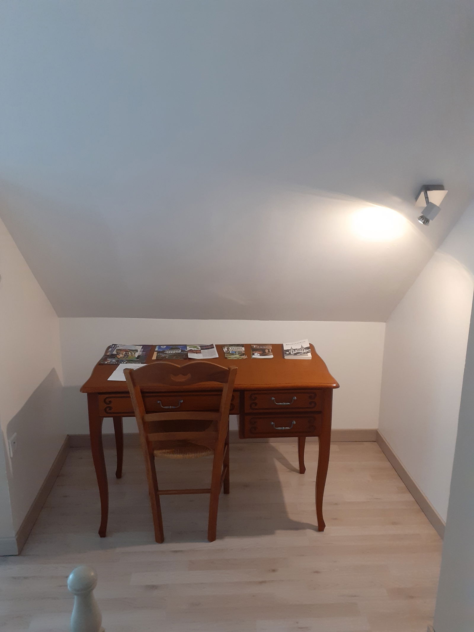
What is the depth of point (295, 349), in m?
2.530
